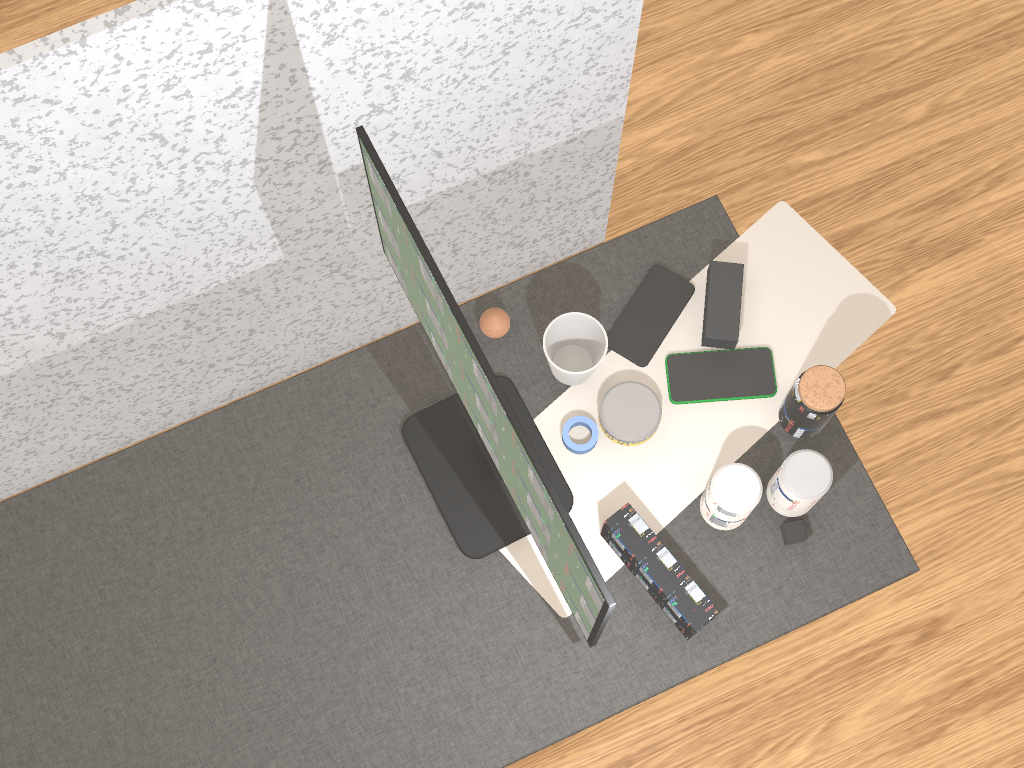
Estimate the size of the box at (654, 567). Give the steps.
Physical size ≈ 18.1 cm
Edge pixels: (612, 515), (703, 626)
Size in pixels = √((703 - 612)² + (626 - 515)²) = 144 px
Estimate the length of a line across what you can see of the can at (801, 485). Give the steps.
Physical size ≈ 6.5 cm
Edge pixels: (781, 465), (817, 501)
Size in pixels = √((817 - 781)² + (501 - 465)²) = 51 px
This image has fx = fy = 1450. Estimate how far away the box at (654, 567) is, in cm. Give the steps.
Distance from the camera = focal length × physical size / size in pixels = 1450 × 18.1 / 144 = 182.3 cm
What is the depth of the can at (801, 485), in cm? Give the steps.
Distance from the camera = focal length × physical size / size in pixels = 1450 × 6.5 / 51 = 184.8 cm
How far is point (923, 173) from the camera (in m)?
2.991
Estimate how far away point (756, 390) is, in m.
2.000
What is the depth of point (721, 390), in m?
2.000
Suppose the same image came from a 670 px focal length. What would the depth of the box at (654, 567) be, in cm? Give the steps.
Distance from the camera = focal length × physical size / size in pixels = 670 × 18.1 / 144 = 84.2 cm
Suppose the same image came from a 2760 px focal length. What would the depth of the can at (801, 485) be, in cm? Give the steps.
Distance from the camera = focal length × physical size / size in pixels = 2760 × 6.5 / 51 = 351.8 cm
